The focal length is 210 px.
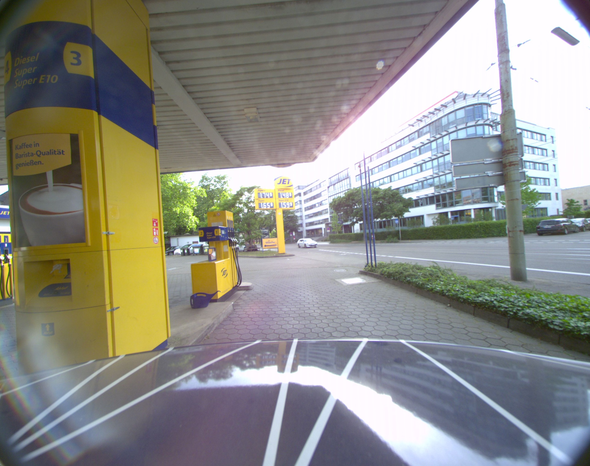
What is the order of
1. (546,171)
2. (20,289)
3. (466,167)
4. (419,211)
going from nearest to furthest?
(20,289), (466,167), (419,211), (546,171)

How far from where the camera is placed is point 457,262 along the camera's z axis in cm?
1069

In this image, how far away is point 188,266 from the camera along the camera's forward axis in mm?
16223

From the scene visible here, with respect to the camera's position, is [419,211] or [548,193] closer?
[419,211]

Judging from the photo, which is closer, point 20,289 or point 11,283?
point 11,283

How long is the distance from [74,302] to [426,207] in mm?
43545

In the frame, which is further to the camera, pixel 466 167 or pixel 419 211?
pixel 419 211

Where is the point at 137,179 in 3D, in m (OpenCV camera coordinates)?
(-1.89, -0.67, 2.48)

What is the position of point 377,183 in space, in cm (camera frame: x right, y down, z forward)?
(1862, -1190, 4722)

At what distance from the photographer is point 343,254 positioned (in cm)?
1978

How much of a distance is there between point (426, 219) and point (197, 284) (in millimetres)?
41478

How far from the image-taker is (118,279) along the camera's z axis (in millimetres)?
2109

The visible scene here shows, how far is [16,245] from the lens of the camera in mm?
1738

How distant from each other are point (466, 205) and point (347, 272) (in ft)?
106

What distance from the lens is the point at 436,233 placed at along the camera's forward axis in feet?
90.2

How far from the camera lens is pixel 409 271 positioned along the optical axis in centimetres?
634

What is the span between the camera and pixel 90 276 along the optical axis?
1849mm

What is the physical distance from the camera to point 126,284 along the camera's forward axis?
86.6 inches

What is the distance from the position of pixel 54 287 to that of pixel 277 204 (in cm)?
1939

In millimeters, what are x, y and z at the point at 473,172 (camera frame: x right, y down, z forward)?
(5327, -1879, 6210)

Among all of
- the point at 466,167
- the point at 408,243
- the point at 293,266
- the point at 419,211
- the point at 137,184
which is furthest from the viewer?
the point at 419,211

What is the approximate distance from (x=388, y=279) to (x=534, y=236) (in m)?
27.8

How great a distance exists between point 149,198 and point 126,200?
10.9 inches
